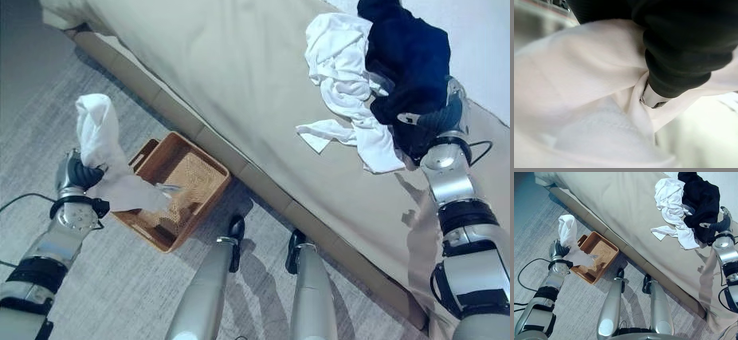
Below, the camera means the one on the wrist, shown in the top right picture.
sensor-to-point (576, 160) distance: 9 cm.
distance camera to point (544, 123): 10 cm.
measured distance point (637, 97) to point (576, 160): 8 cm.
point (637, 97) distance from lens: 10 cm.
point (574, 96) → point (544, 123) length: 4 cm.
distance camera to point (558, 146): 9 cm.
point (574, 96) range from camera: 9 cm.
